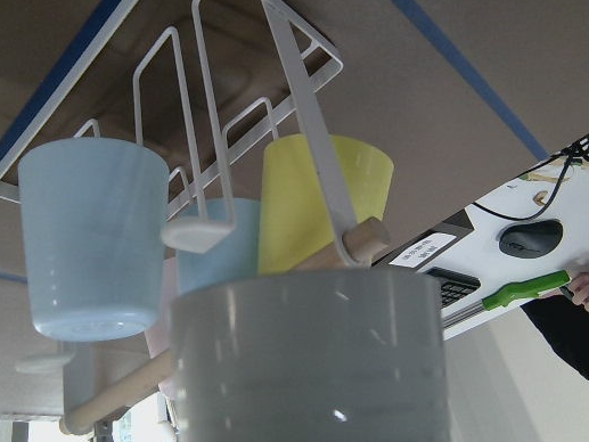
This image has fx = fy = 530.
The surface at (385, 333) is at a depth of 10.6 cm.
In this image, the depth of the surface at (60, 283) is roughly 22.8 cm.
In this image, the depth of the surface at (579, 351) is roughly 122.4 cm.
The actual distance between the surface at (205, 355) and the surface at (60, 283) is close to 14.5 cm.
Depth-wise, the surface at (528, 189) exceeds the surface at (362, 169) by 48.2 cm.
